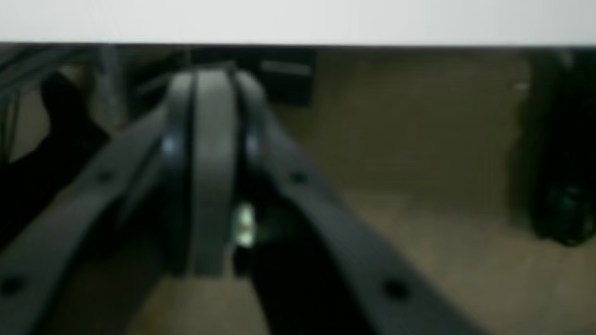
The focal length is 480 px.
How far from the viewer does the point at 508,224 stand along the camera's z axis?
98.0cm

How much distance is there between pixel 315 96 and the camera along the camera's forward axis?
948 mm

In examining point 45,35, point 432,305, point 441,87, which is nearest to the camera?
point 432,305

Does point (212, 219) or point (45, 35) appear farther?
point (45, 35)

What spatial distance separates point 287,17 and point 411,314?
0.086m

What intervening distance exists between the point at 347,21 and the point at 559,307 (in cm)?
106.4

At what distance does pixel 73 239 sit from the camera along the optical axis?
6.8 cm

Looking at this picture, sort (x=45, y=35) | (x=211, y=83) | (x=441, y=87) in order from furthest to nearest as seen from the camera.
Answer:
(x=441, y=87) > (x=45, y=35) > (x=211, y=83)

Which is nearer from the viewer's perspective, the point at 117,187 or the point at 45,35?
the point at 117,187

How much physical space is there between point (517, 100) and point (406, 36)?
827 millimetres

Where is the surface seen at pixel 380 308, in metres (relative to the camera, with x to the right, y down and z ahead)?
(0.010, 0.018, 0.066)

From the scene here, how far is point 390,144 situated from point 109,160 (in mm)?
899

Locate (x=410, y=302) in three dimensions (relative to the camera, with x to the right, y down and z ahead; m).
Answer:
(0.014, 0.017, 0.068)

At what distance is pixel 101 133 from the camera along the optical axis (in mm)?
1023

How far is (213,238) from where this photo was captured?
0.094 m

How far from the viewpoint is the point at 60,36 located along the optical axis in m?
0.145

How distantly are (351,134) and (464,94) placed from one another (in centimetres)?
20.5

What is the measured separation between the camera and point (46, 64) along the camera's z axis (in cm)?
76.8

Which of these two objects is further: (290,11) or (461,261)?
(461,261)

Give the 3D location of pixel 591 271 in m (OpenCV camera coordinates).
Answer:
(0.508, 0.181, 0.986)

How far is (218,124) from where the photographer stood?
93mm

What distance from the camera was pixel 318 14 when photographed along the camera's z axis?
0.411 feet
